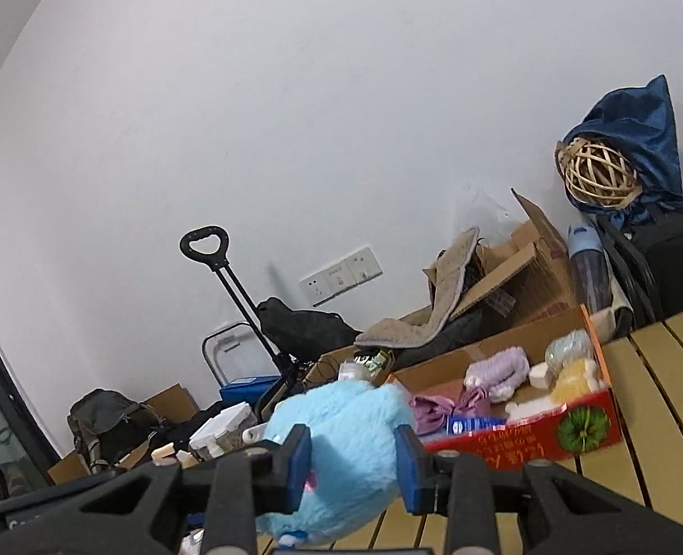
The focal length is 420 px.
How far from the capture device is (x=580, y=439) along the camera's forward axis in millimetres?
345

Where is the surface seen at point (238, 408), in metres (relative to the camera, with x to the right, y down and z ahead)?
(-0.202, 0.251, 0.772)

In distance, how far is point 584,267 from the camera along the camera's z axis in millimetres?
648

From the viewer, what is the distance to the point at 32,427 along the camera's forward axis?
1.46 m

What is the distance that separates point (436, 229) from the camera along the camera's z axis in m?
1.13

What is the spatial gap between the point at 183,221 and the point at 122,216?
31.9cm

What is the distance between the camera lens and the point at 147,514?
0.06m

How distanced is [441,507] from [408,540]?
1.199 feet

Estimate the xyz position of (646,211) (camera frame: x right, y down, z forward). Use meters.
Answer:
(0.654, -0.170, 0.728)

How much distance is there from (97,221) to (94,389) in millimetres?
746

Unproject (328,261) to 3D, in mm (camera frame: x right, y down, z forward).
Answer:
(-38, -48, 1269)

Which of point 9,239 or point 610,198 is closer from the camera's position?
point 610,198

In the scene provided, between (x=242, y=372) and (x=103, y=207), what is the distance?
88.8 cm

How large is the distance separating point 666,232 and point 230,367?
4.666 feet

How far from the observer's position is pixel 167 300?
4.950 ft

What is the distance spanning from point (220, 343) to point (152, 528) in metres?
1.49

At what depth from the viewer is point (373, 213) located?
118.2 centimetres

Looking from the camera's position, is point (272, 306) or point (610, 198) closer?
point (610, 198)

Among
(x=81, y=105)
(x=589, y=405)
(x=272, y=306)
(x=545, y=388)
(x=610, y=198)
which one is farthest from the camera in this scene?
(x=81, y=105)

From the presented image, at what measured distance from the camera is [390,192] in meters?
1.15

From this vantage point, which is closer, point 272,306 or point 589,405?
point 589,405

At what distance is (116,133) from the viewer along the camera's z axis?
54.94 inches

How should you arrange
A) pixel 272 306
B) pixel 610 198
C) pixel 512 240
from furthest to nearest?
pixel 272 306
pixel 512 240
pixel 610 198
